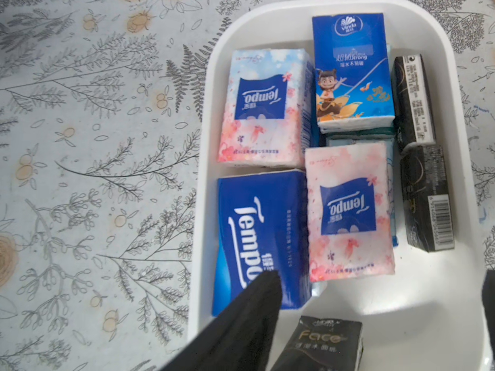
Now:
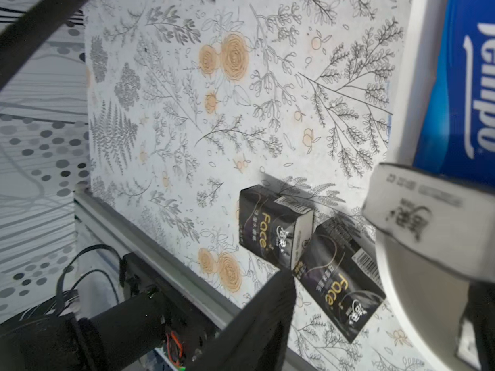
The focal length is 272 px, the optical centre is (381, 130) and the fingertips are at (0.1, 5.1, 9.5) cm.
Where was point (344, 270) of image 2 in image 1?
out of view
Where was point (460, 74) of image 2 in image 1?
[229, 239]
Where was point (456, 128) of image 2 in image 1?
[233, 273]
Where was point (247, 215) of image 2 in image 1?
out of view
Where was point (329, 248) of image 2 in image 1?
out of view
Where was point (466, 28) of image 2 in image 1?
[229, 212]
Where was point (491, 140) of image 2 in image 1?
[254, 273]
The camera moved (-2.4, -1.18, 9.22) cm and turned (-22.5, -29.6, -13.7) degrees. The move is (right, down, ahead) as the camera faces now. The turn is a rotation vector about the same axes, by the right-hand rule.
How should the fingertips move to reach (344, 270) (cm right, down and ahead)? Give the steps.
Match in image 1: out of view, so can't triangulate
Depth by eye ~ 17.7 cm
Right of the camera ~ -2.4 cm
Down from the camera ~ 8.5 cm
From the fingertips = (right, down, depth) - fingertips = (-2.4, 8.5, 17.7) - (0.1, 5.1, 9.5) = (-2.5, 3.4, 8.2) cm
Is that point where the fingertips would close? no
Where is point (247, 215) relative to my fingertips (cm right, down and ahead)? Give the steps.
Match in image 1: out of view, so can't triangulate
Depth by eye ~ 21.7 cm
Right of the camera ~ -10.7 cm
Down from the camera ~ 6.3 cm
From the fingertips = (right, down, depth) - fingertips = (-10.7, 6.3, 21.7) - (0.1, 5.1, 9.5) = (-10.8, 1.2, 12.2) cm
Is that point where the fingertips would close? no
